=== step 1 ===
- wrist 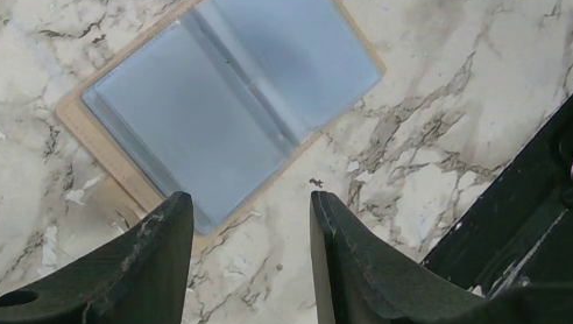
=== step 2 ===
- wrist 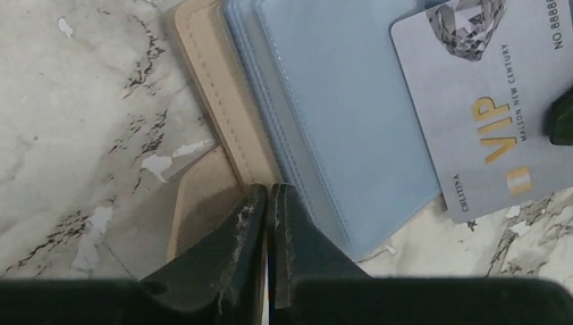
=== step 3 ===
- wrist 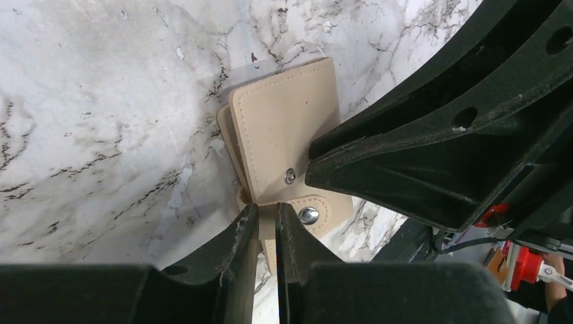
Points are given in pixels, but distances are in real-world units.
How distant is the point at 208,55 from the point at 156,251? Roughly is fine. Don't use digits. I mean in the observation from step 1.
one hundred sixty-seven millimetres
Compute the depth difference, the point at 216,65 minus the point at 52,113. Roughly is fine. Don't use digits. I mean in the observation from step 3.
forty millimetres
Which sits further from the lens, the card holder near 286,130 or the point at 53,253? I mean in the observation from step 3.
the card holder near 286,130
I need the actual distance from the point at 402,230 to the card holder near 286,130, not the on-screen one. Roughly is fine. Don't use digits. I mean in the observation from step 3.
two hundred forty-three millimetres
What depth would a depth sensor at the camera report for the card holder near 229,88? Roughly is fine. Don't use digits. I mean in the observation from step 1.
two hundred fifty-eight millimetres
